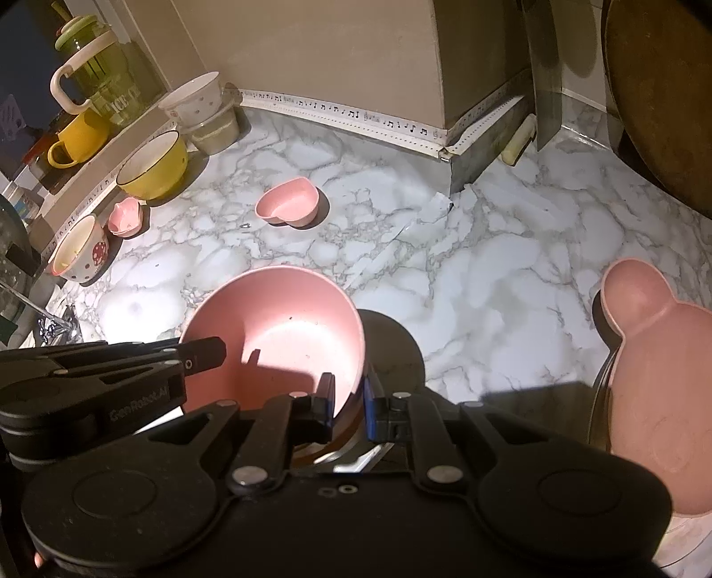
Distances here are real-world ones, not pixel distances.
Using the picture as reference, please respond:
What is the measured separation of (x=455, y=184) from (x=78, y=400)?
0.340m

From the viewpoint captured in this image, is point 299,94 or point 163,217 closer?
point 299,94

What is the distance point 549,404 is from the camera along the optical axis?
20.8 cm

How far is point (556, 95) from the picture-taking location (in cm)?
30.6

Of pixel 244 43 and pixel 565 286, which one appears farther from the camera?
pixel 244 43

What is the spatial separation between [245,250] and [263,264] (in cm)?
3.5

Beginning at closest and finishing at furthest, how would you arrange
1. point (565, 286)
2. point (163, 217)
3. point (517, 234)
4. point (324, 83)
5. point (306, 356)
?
1. point (306, 356)
2. point (565, 286)
3. point (517, 234)
4. point (324, 83)
5. point (163, 217)

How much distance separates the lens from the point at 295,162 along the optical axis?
41.4cm

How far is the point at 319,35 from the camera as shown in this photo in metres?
0.259

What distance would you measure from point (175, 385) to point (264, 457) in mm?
81

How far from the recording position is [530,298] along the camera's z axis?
25.2 cm

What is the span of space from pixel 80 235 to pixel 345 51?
49.9cm

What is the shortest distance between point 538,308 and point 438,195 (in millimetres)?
154

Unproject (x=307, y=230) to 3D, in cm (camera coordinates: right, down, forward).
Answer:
(-4.3, -7.5, 34.4)

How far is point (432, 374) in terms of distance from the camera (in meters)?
0.243

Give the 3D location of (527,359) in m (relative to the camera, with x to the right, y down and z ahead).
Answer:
(0.139, 0.045, 0.229)

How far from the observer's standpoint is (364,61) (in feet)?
0.845

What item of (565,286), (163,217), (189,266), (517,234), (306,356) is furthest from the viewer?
(163,217)

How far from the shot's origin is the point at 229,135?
0.481 m

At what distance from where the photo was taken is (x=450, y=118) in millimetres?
264

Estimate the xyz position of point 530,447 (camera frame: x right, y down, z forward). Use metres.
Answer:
(0.040, 0.033, 0.061)

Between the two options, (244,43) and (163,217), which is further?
(163,217)

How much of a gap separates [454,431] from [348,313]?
95 mm
